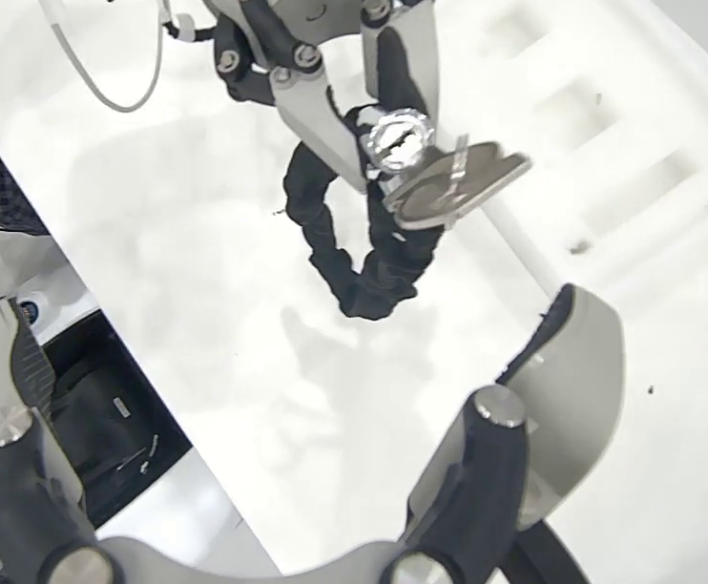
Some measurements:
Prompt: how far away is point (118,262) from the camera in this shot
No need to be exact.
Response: 45 centimeters.

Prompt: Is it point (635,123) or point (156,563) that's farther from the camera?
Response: Point (635,123).

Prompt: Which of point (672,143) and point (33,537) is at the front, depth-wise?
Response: Point (33,537).

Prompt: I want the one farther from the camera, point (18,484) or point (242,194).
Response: Point (242,194).

